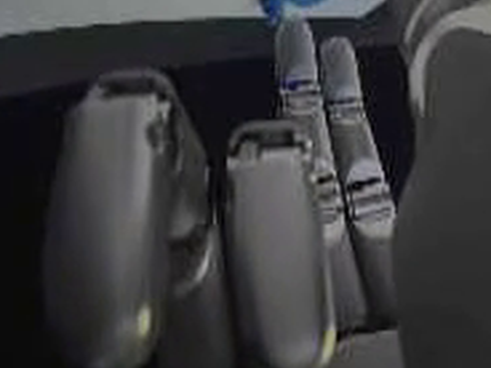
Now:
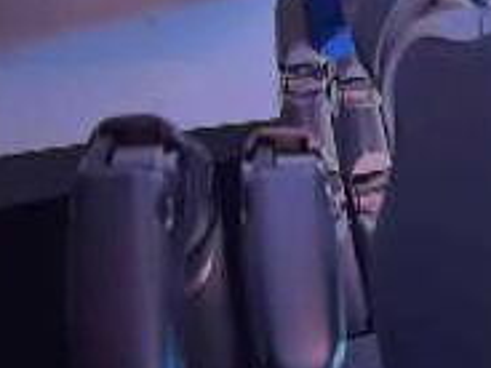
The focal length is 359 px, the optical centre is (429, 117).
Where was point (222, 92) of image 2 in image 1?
out of view
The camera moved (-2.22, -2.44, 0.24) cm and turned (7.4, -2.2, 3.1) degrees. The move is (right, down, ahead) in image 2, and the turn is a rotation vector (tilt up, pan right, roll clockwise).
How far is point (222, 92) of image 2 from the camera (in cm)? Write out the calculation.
In image 1: out of view, so can't triangulate
Depth by eye ≈ 21.4 cm
